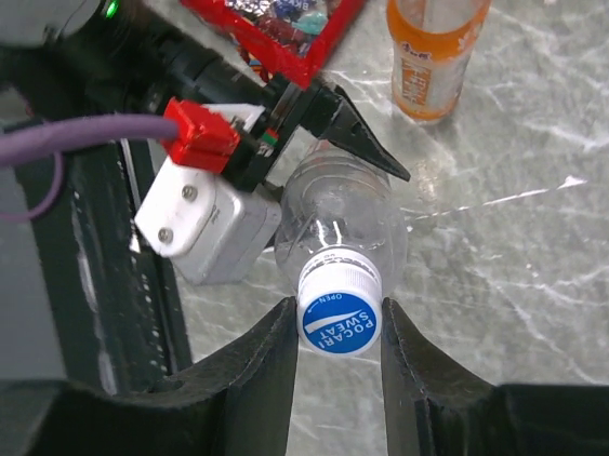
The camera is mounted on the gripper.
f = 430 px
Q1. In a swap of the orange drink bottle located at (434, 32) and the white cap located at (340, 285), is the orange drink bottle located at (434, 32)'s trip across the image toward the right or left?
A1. Left

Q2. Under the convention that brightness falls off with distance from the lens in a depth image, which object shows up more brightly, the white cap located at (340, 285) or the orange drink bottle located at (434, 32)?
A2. The white cap

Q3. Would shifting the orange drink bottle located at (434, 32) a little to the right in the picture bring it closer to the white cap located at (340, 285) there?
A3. No

